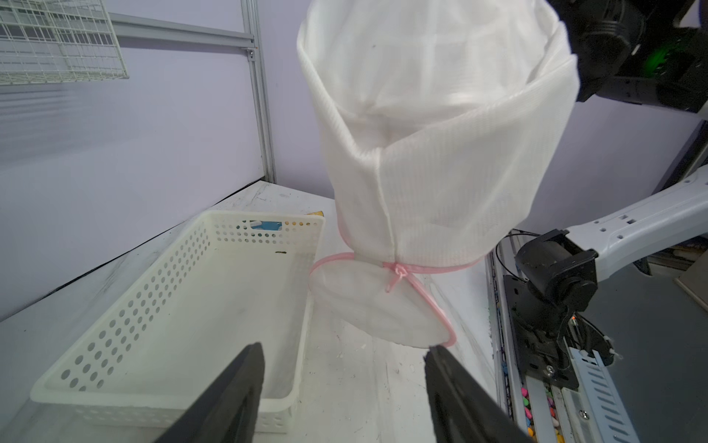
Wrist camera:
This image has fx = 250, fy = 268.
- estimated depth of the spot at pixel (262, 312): 0.414 meters
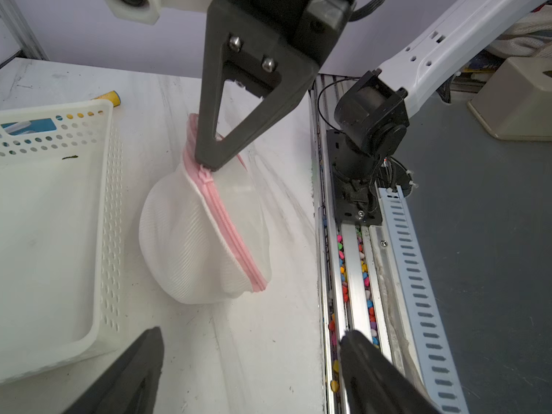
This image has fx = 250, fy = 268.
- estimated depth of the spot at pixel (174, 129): 0.466 meters
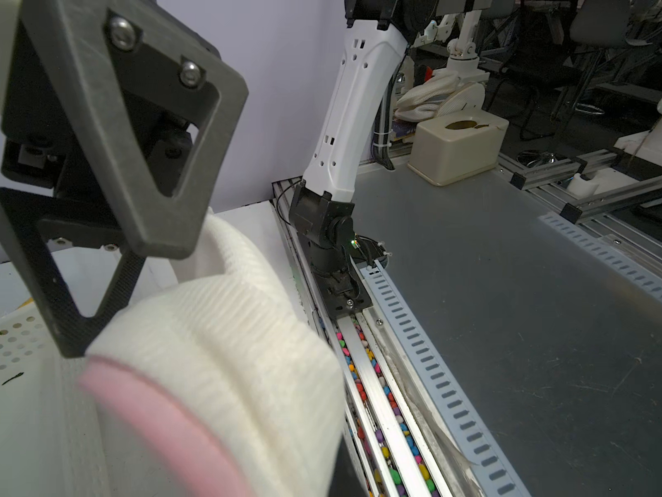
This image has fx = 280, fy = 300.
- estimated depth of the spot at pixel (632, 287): 0.470 meters
